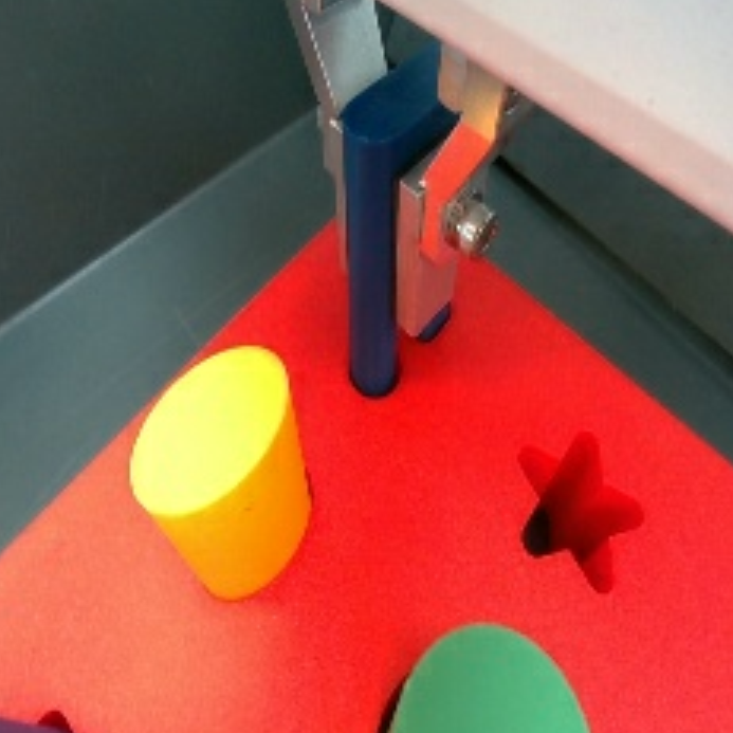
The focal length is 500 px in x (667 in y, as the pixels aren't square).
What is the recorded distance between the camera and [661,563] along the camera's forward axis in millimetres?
139

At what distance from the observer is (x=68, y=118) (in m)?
0.219

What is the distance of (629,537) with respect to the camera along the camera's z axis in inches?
5.59

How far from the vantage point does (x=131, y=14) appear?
0.220 meters

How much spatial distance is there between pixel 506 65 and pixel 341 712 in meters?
0.113

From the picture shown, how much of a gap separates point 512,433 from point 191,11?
20.9cm

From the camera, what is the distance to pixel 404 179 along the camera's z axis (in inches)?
4.56

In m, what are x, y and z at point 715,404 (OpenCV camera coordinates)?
(0.157, 0.013, 0.219)

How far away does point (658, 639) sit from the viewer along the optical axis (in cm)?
13.0

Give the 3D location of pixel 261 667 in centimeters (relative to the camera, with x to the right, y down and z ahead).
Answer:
(-2.7, 5.8, 12.7)

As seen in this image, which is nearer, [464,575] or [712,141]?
[712,141]

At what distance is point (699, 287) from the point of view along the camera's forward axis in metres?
0.225

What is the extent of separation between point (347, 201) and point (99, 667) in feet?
0.364

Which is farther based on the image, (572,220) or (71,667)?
(572,220)

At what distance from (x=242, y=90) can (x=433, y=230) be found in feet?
0.634

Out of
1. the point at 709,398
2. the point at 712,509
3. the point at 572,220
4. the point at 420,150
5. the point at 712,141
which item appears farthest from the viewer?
the point at 572,220

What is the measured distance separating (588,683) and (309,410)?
0.098 metres

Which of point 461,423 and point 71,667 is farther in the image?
point 461,423

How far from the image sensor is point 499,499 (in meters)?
0.147

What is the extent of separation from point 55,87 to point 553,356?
0.723 feet

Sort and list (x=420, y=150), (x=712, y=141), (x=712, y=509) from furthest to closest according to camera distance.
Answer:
(x=712, y=509), (x=420, y=150), (x=712, y=141)

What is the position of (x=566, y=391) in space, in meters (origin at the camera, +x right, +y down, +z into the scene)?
(0.067, 0.006, 0.164)

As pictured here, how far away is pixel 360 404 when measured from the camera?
0.532 ft
